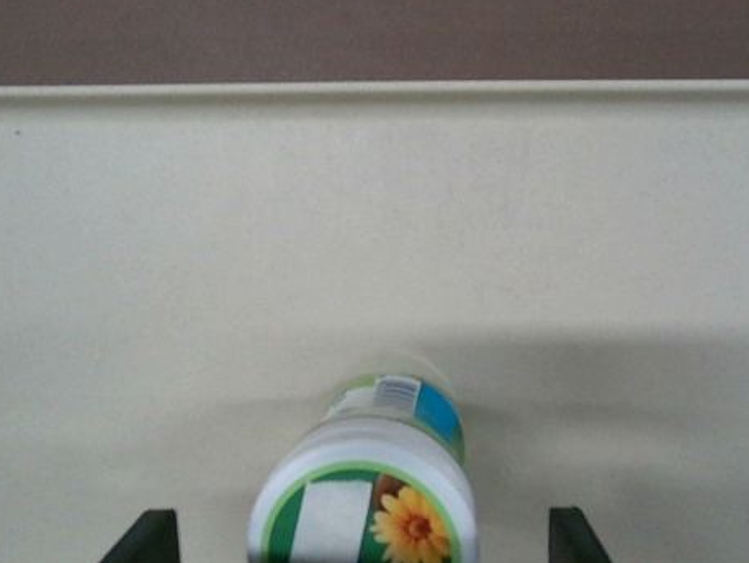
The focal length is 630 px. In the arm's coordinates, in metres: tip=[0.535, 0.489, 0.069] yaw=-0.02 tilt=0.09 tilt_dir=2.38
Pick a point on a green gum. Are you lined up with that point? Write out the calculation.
Green gum: pixel (360, 557)
Spot straight below the gripper: (367, 513)
Gap right in the image ≈ -0.001 m
Gap up in the image ≈ -0.006 m
Image right, in the arm's axes = (cos(yaw), sin(yaw)) = (cos(-0.02), sin(-0.02)) = (1.000, -0.020)
Image up, in the arm's axes = (-sin(yaw), cos(yaw)) = (0.020, 1.000)
Move = gap right * image right + gap up * image up = -0.001 * (1.000, -0.020) + (-0.006) * (0.020, 1.000) = (-0.001, -0.006) m
New position = tip + move = (0.535, 0.489) + (-0.001, -0.006) = (0.534, 0.483) m
Length of the move = sqrt((-0.001)^2 + (-0.006)^2) = 0.006 m
Lined up (within 0.02 m)? 0.006 < 0.02, so yes
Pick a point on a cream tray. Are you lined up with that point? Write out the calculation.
Cream tray: pixel (612, 229)
Spot straight below the gripper: (367, 513)
Gap right in the image ≈ 0.076 m
Gap up in the image ≈ 0.071 m
Image right, in the arm's axes = (cos(yaw), sin(yaw)) = (cos(-0.02), sin(-0.02)) = (1.000, -0.020)
Image up, in the arm's axes = (-sin(yaw), cos(yaw)) = (0.020, 1.000)
Move = gap right * image right + gap up * image up = 0.076 * (1.000, -0.020) + 0.071 * (0.020, 1.000) = (0.077, 0.069) m
New position = tip + move = (0.535, 0.489) + (0.077, 0.069) = (0.612, 0.558) m
Length of the move = sqrt(0.077^2 + 0.069^2) = 0.103 m
Lined up (within 0.02 m)? 0.103 >= 0.02, so no
